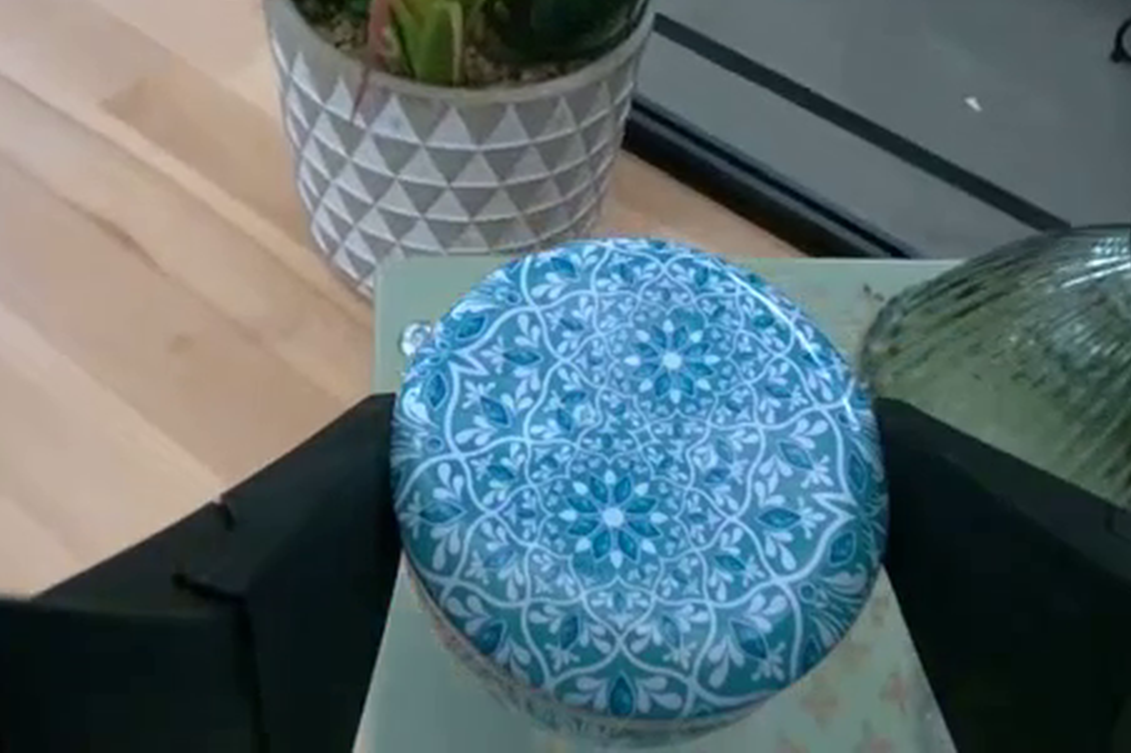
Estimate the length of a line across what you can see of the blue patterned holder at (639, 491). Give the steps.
Real size ≈ 5.8 cm
Opposite edges: (454, 308), (811, 666)
Size in pixels = √((811 − 454)² + (666 − 308)²) = 506 px
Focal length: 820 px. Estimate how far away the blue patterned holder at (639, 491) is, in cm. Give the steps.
Distance from the camera = focal length × real size ÷ size in pixels = 820 × 5.8 ÷ 506 = 9.4 cm
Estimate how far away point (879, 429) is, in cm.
9.9
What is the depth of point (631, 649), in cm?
8.4
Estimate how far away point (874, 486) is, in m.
0.094
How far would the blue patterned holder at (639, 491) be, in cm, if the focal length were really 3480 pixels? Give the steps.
Distance from the camera = focal length × real size ÷ size in pixels = 3480 × 5.8 ÷ 506 = 39.9 cm
